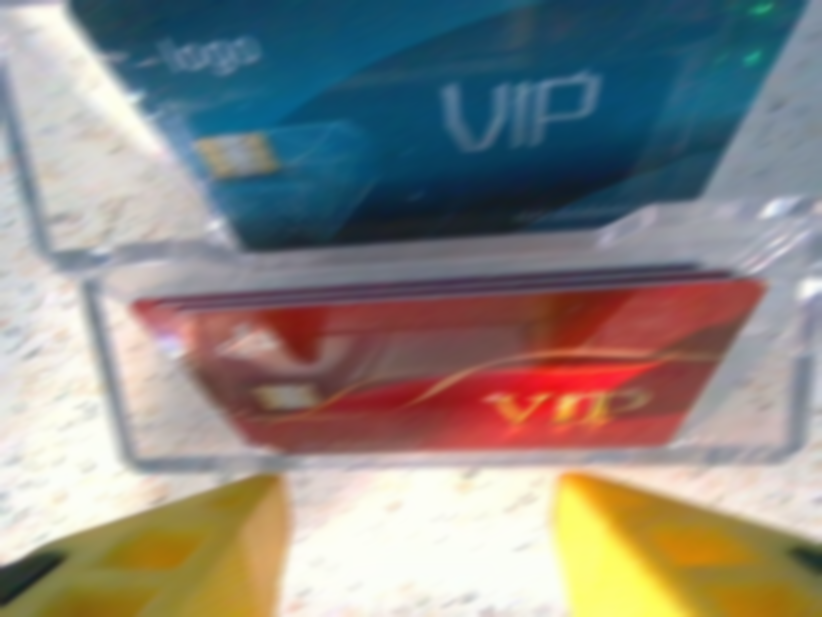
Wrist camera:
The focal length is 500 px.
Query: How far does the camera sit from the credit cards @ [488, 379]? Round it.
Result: 0.09 m
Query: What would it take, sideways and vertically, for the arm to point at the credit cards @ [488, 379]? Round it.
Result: 0.01 m right and 0.02 m up
